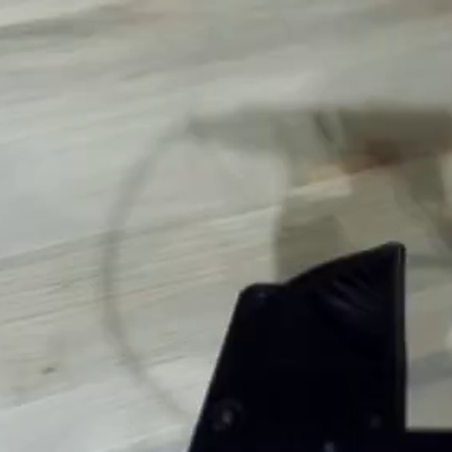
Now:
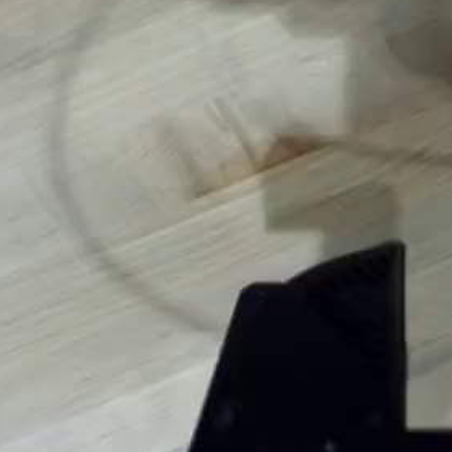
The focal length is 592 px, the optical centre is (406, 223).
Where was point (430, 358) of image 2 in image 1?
[430, 370]
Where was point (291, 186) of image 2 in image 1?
[340, 198]
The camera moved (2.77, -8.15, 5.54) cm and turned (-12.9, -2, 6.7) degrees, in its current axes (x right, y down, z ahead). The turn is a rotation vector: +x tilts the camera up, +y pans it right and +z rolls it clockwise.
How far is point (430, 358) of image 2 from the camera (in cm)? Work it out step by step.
Match in image 1: (430, 370)
Lens distortion: small
Corrected for the turn = (430, 370) rotated by (12.9, 2, -6.7) degrees = (459, 229)
Parallax in y = 229 - 358 = -129 px
Pixels from centre = 229 - 223 = 6 px
Depth = (focal length * move down - pixels from centre * move ahead) / parallax = (592 * (-8.15) - 6 * 5.54) / (-129) = (-4824.8 - 33.24) / (-129) = -4858.04 / (-129) = 37.7 cm
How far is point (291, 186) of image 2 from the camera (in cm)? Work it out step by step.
Match in image 1: (340, 198)
Lens distortion: small
Corrected for the turn = (340, 198) rotated by (12.9, 2, -6.7) degrees = (348, 69)
Parallax in y = 69 - 186 = -117 px
Pixels from centre = 69 - 223 = -154 px
Depth = (focal length * move down - pixels from centre * move ahead) / parallax = (592 * (-8.15) - (-154) * 5.54) / (-117) = (-4824.8 - (-853.16)) / (-117) = -3971.64 / (-117) = 33.9 cm
